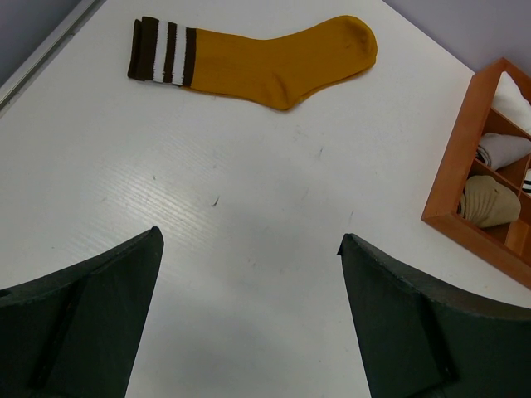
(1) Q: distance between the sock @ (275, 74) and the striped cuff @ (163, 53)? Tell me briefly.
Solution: Taking depth into account, the sock @ (275, 74) and the striped cuff @ (163, 53) are 13.2 cm apart.
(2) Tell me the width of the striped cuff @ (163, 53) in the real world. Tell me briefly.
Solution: A gripper closing on the striped cuff @ (163, 53) needs an opening of about 6.7 cm.
